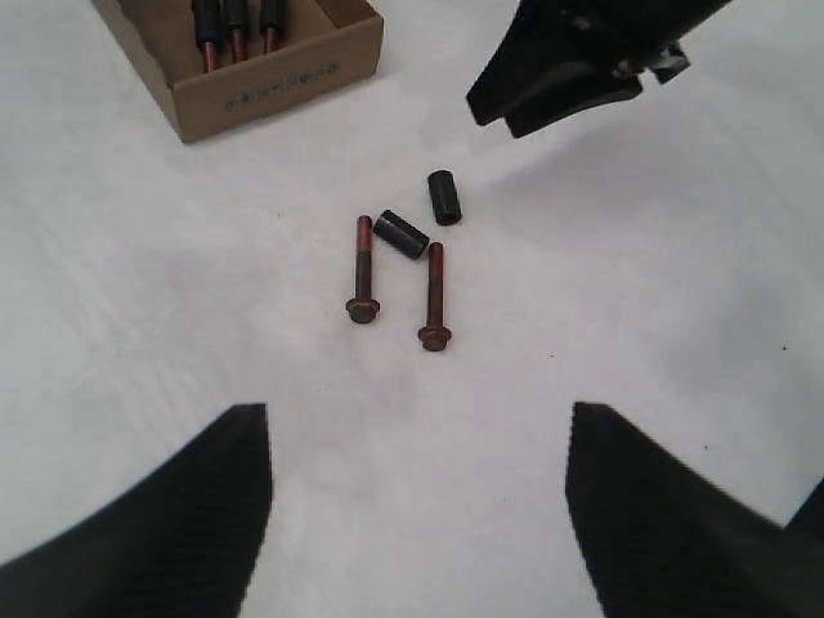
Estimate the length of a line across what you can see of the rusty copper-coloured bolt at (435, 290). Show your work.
True size ≈ 6.8 cm
Endpoints: (435, 243), (435, 352)
Apparent size = 352 - 243 = 109 px
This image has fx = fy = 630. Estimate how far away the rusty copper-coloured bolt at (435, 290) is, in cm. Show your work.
Depth = focal length * true size / apparent size = 630 * 6.8 / 109 = 39.3 cm
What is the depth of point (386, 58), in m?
0.466
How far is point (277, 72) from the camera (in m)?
0.395
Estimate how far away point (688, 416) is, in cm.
38.4
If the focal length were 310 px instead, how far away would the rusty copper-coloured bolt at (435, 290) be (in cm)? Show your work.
Depth = focal length * true size / apparent size = 310 * 6.8 / 109 = 19.3 cm
